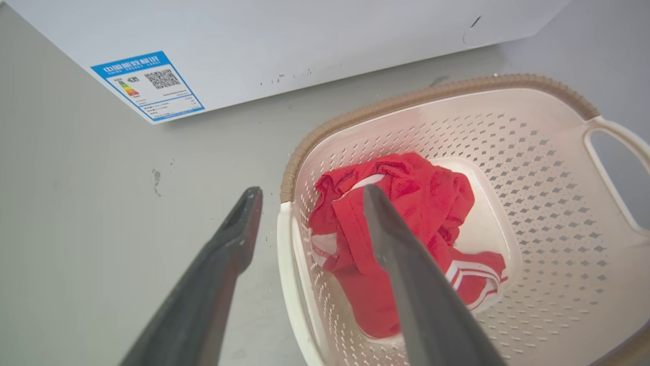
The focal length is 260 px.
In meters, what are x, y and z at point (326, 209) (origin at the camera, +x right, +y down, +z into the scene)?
(0.002, 0.031, 0.302)

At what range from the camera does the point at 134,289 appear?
0.327m

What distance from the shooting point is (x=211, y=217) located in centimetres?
35.4

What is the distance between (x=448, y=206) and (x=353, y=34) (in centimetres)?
22.6

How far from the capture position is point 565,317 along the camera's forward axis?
0.795 feet

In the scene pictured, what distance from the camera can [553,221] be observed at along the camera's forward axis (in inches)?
11.63

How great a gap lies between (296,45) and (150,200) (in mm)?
293

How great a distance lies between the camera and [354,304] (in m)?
0.272

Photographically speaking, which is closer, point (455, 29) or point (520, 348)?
point (520, 348)

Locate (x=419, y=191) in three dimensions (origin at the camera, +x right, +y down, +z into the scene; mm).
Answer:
(103, 10, 282)

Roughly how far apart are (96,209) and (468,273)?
1.622ft

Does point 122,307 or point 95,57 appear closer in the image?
point 95,57

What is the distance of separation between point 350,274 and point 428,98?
0.629ft

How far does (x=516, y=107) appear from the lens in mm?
266

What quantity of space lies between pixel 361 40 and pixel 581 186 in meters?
0.290

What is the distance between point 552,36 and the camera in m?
0.441

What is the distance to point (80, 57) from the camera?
223 millimetres

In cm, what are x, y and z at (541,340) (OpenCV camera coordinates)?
(20.1, 14.6, 23.3)

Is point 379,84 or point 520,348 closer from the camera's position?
point 520,348

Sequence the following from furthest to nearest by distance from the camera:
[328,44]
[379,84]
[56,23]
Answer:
[379,84]
[328,44]
[56,23]

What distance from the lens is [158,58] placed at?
0.252 m

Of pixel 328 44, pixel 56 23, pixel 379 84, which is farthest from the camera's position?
pixel 379 84

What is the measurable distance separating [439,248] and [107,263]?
0.420 meters
